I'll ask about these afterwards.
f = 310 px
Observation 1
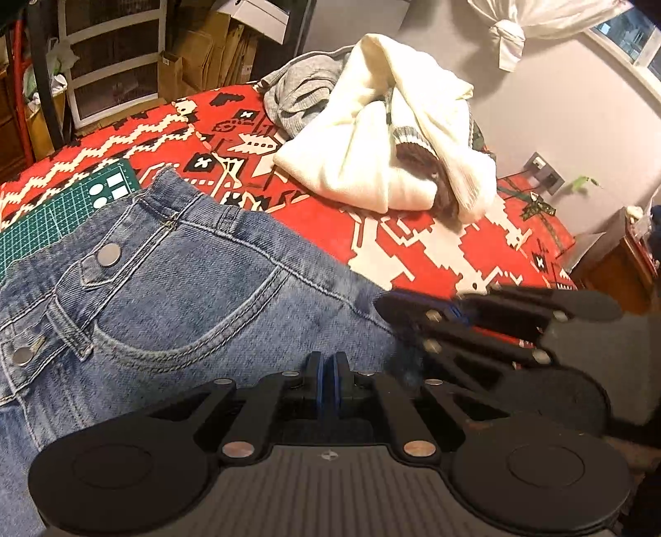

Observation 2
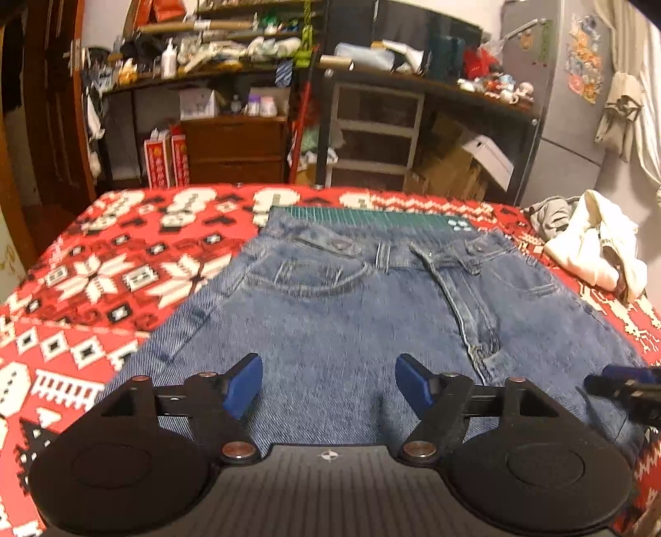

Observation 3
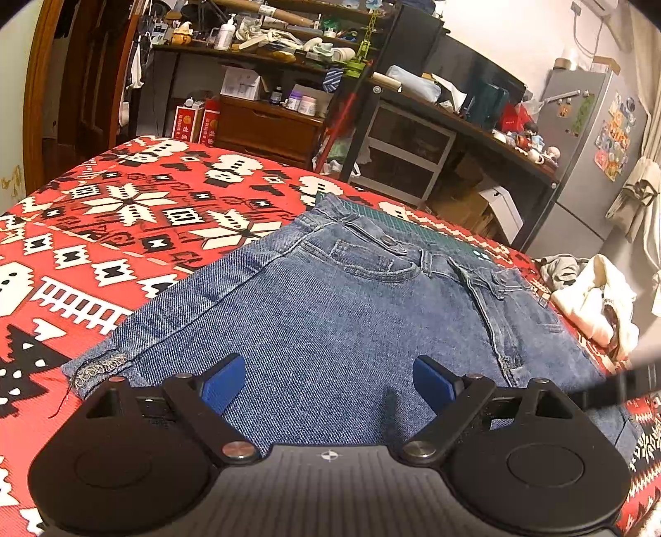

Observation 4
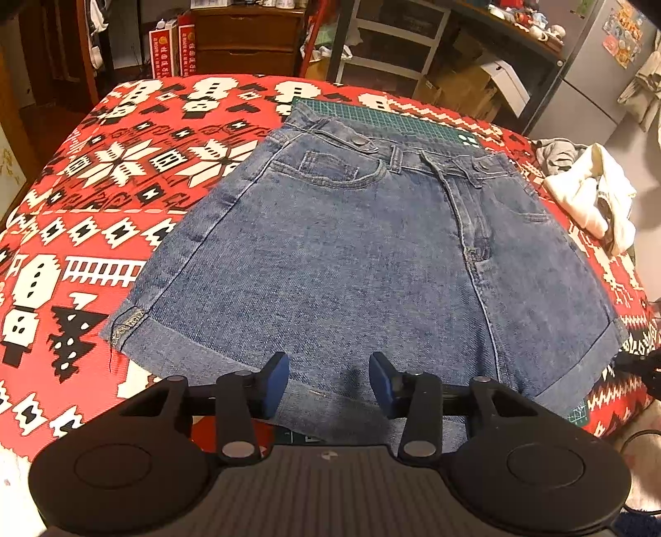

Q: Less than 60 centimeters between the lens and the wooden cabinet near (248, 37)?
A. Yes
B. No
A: B
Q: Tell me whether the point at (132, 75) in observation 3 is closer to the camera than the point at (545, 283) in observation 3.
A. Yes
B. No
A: B
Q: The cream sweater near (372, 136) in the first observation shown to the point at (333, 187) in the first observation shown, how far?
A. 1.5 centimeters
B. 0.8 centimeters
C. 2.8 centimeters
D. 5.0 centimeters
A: D
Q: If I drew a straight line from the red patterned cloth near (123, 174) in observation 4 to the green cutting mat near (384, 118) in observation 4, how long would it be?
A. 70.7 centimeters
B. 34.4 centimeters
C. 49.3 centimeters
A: B
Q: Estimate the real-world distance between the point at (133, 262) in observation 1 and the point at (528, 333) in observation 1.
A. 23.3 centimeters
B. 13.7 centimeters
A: A
